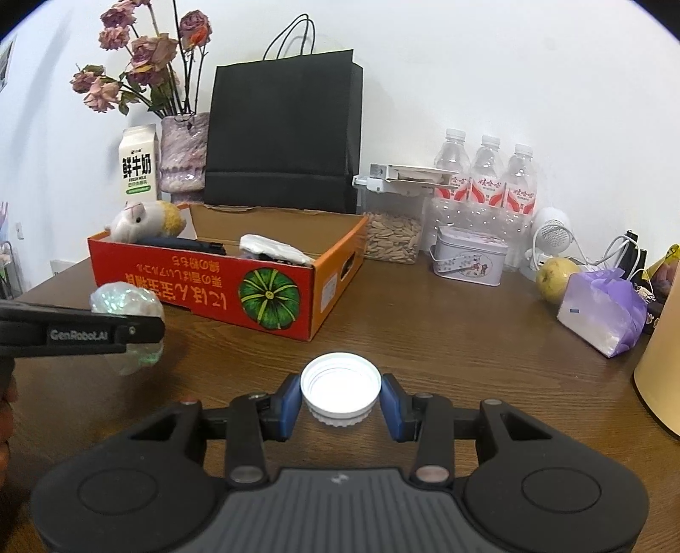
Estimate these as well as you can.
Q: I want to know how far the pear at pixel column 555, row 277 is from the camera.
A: About 0.357 metres
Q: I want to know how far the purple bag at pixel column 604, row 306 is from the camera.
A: About 0.269 metres
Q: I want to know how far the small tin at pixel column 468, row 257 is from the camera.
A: About 0.415 metres
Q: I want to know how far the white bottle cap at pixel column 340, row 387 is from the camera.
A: About 0.137 metres
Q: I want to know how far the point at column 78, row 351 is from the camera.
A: About 0.107 metres
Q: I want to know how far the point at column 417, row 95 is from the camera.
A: About 0.444 metres
